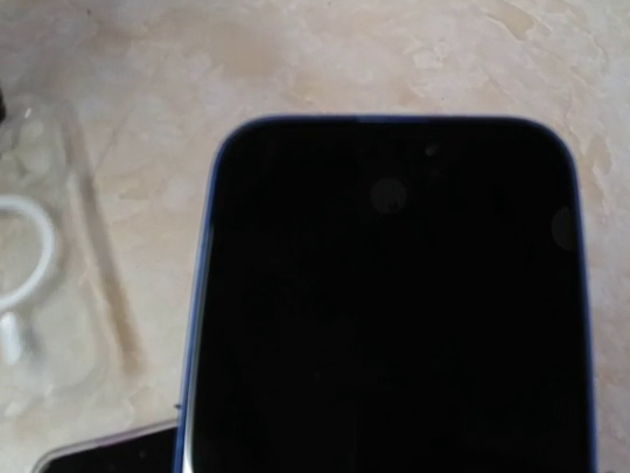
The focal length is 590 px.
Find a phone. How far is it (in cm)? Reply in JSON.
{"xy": [390, 339], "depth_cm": 9.8}
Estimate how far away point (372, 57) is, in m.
0.336
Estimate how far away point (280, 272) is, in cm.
10.4
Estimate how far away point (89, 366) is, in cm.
22.7
